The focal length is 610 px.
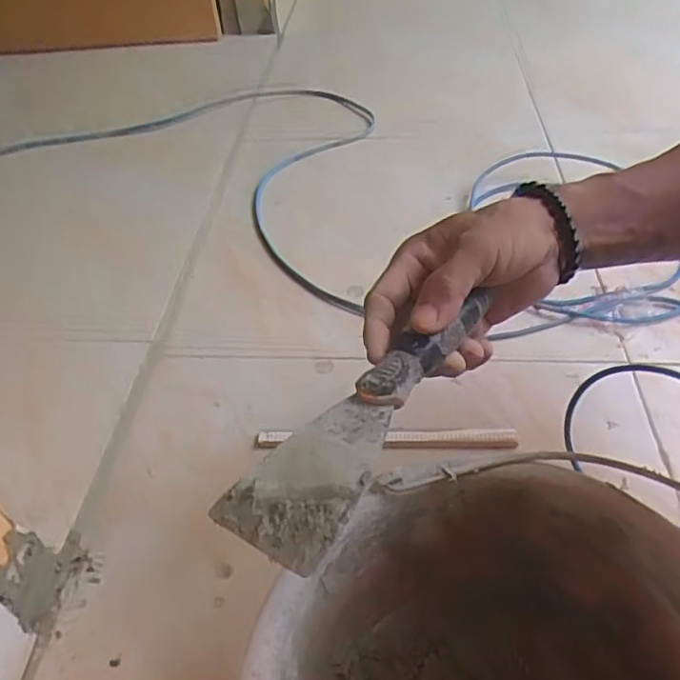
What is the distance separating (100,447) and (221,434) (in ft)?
0.363

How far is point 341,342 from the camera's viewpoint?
0.663 meters

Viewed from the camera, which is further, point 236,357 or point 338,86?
point 338,86

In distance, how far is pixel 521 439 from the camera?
1.812ft

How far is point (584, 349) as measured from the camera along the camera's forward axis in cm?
63.1

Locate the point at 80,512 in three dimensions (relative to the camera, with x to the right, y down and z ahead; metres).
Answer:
(-0.219, 0.146, 0.513)

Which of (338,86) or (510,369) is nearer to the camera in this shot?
(510,369)

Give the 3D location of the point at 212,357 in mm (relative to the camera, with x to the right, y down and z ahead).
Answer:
(-136, 19, 650)

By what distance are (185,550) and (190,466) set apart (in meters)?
0.082

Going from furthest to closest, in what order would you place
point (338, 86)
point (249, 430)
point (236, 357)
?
point (338, 86) > point (236, 357) > point (249, 430)

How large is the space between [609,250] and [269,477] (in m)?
0.249

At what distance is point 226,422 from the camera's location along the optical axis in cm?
59.5

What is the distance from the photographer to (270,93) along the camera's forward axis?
3.490 feet

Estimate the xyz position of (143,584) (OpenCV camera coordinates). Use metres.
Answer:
(-0.157, 0.195, 0.485)

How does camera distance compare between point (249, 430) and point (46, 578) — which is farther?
point (249, 430)

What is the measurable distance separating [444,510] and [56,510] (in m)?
0.328

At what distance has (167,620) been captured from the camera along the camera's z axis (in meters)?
0.466

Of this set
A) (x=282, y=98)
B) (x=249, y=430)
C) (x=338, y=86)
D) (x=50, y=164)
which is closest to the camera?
(x=249, y=430)

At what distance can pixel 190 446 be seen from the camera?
574 millimetres

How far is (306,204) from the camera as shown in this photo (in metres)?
0.913

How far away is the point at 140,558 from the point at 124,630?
56mm

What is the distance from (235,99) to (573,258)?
2.751 ft

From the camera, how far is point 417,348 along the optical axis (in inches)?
12.88
